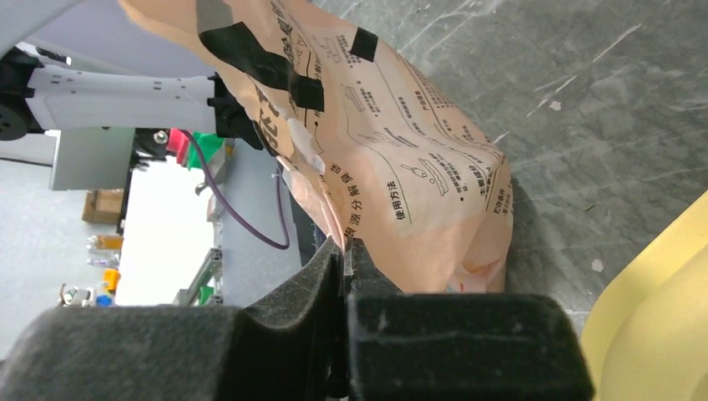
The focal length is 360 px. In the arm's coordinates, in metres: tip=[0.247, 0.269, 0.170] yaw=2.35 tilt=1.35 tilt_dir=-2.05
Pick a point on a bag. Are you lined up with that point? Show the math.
Bag: at (396, 169)
Spot straight below the gripper: (441, 257)
Error right in the image ~ -0.004 m
Error up in the image ~ 0.043 m
Image right, in the arm's axes = (cos(yaw), sin(yaw)) = (cos(2.35), sin(2.35)) = (-0.703, 0.711)
Image up, in the arm's axes = (-sin(yaw), cos(yaw)) = (-0.711, -0.703)
Move = error right * image right + error up * image up = -0.004 * (-0.703, 0.711) + 0.043 * (-0.711, -0.703) = (-0.028, -0.033) m
Target = tip + move = (0.247, 0.269) + (-0.028, -0.033) = (0.219, 0.236) m
Length of the move = sqrt((-0.028)**2 + (-0.033)**2) = 0.043 m
Lined up (within 0.02 m)? 0.043 >= 0.02, so no
